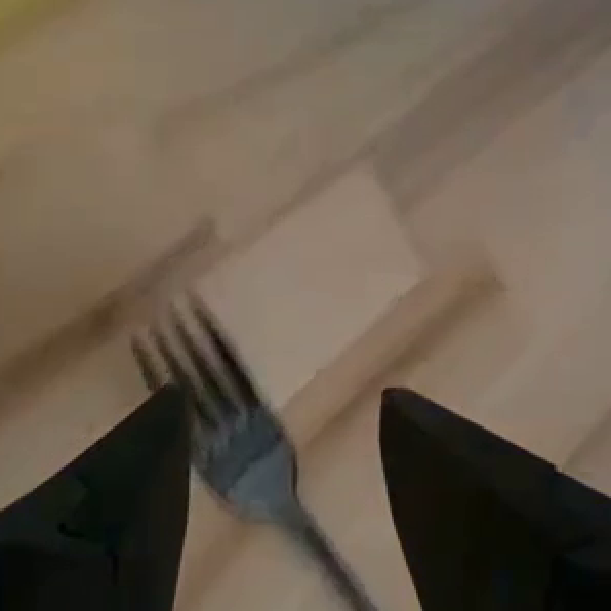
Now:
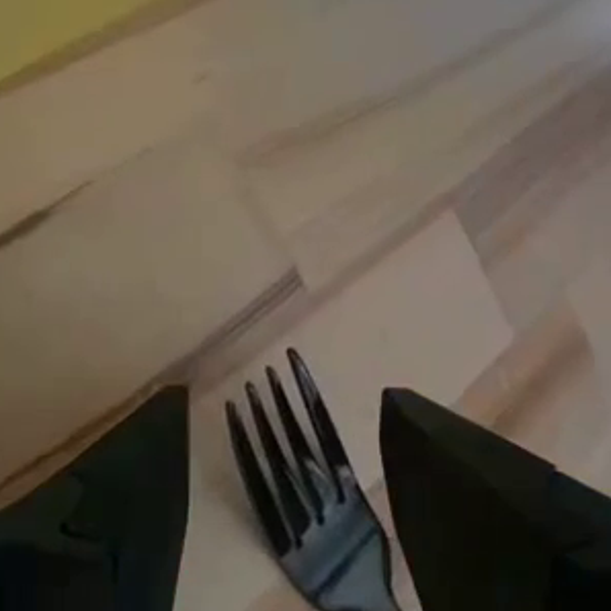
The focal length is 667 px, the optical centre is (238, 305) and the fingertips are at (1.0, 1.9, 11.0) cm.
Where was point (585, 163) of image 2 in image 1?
[513, 106]
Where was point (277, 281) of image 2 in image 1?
[190, 233]
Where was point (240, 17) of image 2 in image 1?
out of view
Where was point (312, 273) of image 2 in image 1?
[225, 225]
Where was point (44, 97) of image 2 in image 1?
out of view
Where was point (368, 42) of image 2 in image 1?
[287, 5]
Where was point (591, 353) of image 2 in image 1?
[504, 291]
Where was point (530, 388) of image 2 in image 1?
[436, 322]
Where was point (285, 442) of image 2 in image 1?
[192, 368]
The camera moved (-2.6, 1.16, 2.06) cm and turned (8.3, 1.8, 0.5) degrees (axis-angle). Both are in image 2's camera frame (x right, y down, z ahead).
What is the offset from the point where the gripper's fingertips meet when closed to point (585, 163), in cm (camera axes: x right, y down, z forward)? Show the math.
Same point in image 1: (513, 106)
Lens distortion: small
Without the rotation = (513, 106) rotated by (-8.3, -1.8, -0.5) degrees = (479, 207)
Shift in x = 479 − 585 = -106 px
Pixels from centre = 479 − 238 = 241 px
Depth = (focal length × move right − pixels from centre × move ahead) / shift = (667 × (-2.6) − 241 × 2.06) / (-106) = (-1734.2 − 496.46) / (-106) = -2230.66 / (-106) = 21.0 cm
Right of the camera = (x − centre x) × depth / focal length = (585 − 238) × 21.0 / 667 = 10.9 cm
Down from the camera = (y − centre y) × depth / focal length = (163 − 305) × 21.0 / 667 = -4.5 cm
Offset = (right, down, depth) − fingertips = (10.9, -4.5, 21.0) − (1.0, 1.9, 11.0) = (9.9, -6.4, 10.0) cm
Would the fingertips close on that exact spot? no
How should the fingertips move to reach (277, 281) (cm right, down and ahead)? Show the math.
Same point in image 1: (190, 233)
Lens distortion: small
Without the rotation = (190, 233) rotated by (-8.3, -1.8, -0.5) degrees = (169, 330)
Shift in x = 169 − 277 = -108 px
Pixels from centre = 169 − 238 = -69 px
Depth = (focal length × move right − pixels from centre × move ahead) / shift = (667 × (-2.6) − (-69) × 2.06) / (-108) = (-1734.2 − (-142.14)) / (-108) = -1592.06 / (-108) = 14.7 cm
Right of the camera = (x − centre x) × depth / focal length = (277 − 238) × 14.7 / 667 = 0.9 cm
Down from the camera = (y − centre y) × depth / focal length = (281 − 305) × 14.7 / 667 = -0.5 cm
Offset = (right, down, depth) − fingertips = (0.9, -0.5, 14.7) − (1.0, 1.9, 11.0) = (-0.1, -2.4, 3.7) cm
Would the fingertips close on that exact spot? no
